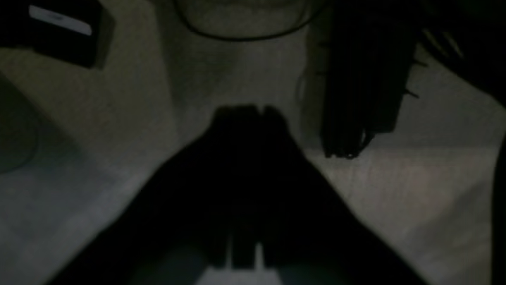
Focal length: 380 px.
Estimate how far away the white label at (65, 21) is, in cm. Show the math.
Physical size ≈ 9.5 cm
Opposite edges: (29, 10), (91, 30)
Size in pixels = √((91 − 29)² + (30 − 10)²) = 65 px
Depth = focal length × physical size / size in pixels = 380 × 9.5 / 65 = 55.5 cm
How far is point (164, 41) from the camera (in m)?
0.639
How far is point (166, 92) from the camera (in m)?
0.700
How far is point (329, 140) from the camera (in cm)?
70.1
